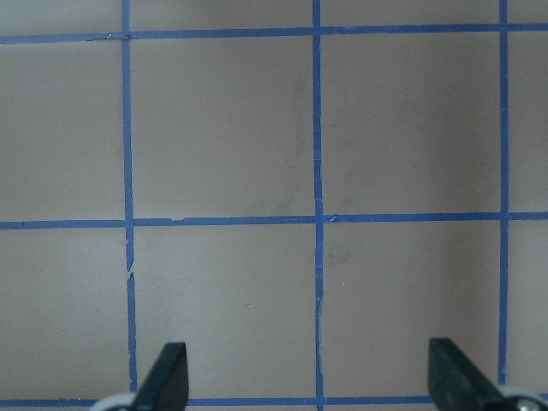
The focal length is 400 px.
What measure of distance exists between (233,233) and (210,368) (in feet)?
0.59

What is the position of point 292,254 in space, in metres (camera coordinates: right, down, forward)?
(0.022, 0.062, 0.513)

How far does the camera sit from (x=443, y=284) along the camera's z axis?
51.3 cm

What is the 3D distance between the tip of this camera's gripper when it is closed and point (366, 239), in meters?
0.37

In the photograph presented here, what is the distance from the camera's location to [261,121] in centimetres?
50.6

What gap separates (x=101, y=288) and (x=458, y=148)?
0.49m

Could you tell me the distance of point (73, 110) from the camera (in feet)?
1.66

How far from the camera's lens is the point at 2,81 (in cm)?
50.6

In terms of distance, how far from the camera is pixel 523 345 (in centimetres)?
51.5

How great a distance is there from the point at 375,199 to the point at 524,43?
0.890ft

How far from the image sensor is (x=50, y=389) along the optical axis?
52.1cm

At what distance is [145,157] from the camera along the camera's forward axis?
50.9cm

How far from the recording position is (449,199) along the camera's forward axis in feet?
1.67

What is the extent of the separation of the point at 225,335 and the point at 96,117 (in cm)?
32.6

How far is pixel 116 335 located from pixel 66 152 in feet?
0.80

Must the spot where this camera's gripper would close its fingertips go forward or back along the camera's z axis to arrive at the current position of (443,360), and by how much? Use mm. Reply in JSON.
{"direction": "back", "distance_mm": 29}

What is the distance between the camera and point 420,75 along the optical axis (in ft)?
1.65

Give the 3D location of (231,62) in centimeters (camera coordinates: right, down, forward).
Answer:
(-5.5, -18.3, 50.3)

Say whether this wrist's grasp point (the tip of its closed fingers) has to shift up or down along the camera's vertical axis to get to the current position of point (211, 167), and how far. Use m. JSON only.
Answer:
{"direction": "up", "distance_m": 0.108}

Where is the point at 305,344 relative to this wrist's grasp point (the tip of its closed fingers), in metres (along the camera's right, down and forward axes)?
(0.027, 0.122, 0.357)

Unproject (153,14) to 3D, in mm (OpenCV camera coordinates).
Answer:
(-154, -244, 502)

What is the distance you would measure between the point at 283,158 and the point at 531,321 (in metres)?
0.38
